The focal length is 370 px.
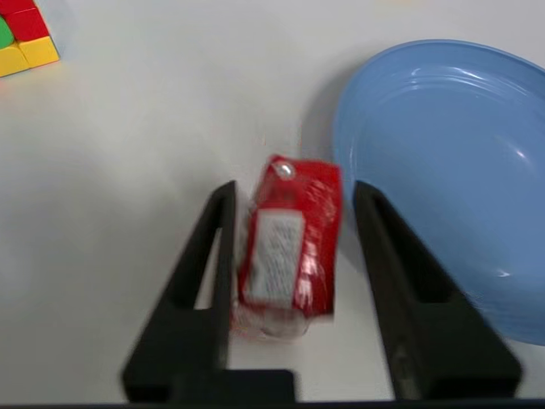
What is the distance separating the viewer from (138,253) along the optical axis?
0.612 ft

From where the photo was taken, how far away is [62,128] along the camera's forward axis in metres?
0.214

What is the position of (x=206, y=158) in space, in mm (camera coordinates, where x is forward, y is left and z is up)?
(219, 39, 27)

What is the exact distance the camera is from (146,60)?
24.8 cm

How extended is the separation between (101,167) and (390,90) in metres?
0.192

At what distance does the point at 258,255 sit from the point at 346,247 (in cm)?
11.2

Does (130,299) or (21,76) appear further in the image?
(21,76)

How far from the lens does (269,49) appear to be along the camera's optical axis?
0.271 m

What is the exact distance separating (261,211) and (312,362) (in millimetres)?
102

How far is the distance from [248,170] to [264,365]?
4.25 inches

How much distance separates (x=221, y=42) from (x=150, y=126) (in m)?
0.091

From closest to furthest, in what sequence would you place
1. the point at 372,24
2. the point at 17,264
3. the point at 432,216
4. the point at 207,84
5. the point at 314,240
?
the point at 314,240 < the point at 17,264 < the point at 432,216 < the point at 207,84 < the point at 372,24

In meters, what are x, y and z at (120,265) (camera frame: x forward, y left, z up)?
(0.182, 0.076, -0.031)

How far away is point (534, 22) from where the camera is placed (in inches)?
13.36

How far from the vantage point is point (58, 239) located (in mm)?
184

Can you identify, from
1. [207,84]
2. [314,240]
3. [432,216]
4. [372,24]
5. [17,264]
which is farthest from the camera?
[372,24]

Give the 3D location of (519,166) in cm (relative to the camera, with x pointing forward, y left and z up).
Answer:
(24.6, -16.6, 2.5)

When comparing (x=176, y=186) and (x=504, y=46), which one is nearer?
(x=176, y=186)

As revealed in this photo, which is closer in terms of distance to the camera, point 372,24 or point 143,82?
point 143,82

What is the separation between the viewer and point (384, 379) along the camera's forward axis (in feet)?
0.574

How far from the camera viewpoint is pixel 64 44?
244 mm

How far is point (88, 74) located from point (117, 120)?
0.043 metres

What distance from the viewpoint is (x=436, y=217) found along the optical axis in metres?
0.220
